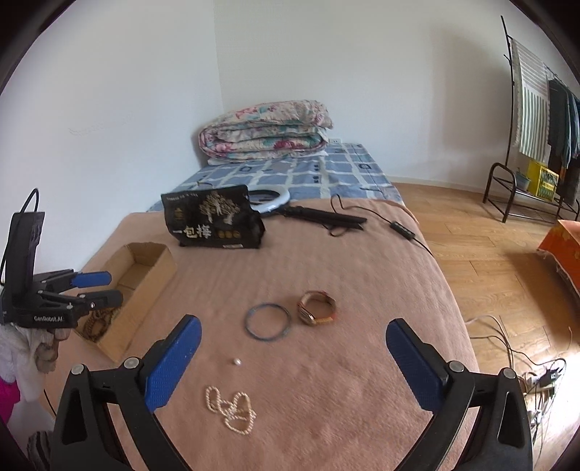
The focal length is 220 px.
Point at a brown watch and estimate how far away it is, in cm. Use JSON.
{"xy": [305, 314], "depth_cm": 32.0}
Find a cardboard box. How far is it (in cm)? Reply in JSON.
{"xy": [141, 269], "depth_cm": 45.3}
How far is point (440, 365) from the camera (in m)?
0.062
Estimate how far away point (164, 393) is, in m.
0.063
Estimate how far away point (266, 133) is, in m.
1.081
